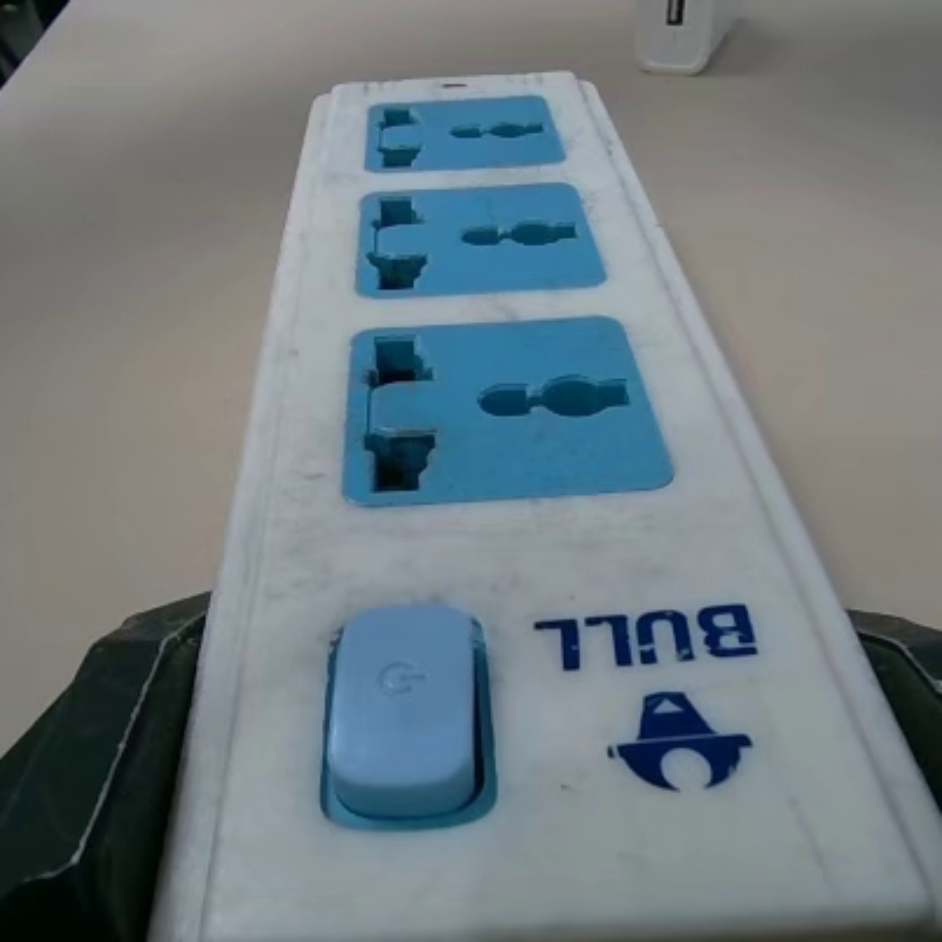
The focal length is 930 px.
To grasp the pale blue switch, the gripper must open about one centimetre.
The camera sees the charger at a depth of twenty-six centimetres.
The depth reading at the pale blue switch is seven centimetres.
